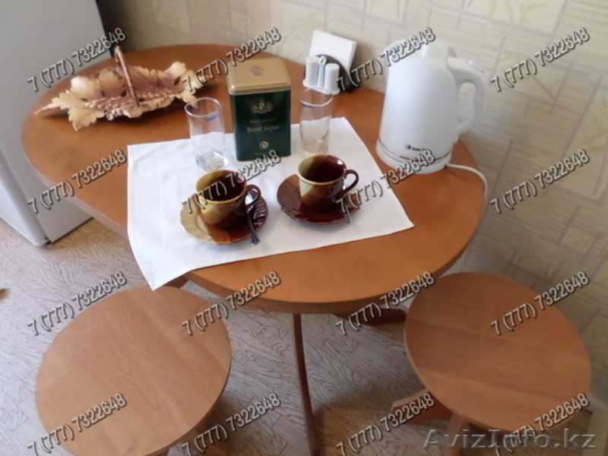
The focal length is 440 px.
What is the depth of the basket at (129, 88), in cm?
95.7
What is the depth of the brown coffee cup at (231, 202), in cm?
72.2
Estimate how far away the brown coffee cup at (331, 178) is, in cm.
75.6
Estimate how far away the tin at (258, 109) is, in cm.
85.6
